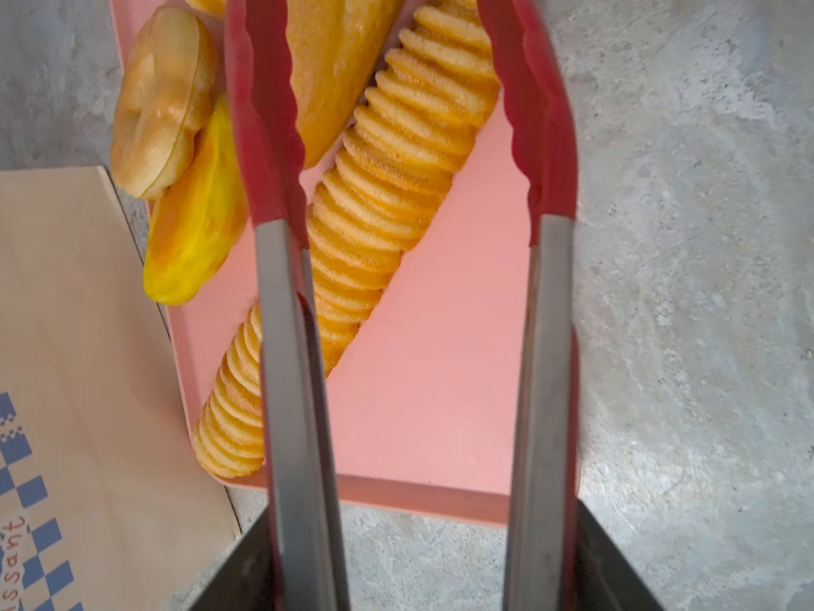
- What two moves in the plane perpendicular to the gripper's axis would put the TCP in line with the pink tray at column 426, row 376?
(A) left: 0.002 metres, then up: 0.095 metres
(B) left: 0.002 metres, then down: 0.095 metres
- B
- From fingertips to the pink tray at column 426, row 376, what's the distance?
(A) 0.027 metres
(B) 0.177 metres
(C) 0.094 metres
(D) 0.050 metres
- B
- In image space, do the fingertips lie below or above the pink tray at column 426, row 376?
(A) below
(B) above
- A
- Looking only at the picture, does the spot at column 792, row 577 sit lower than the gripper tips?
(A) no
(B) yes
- B
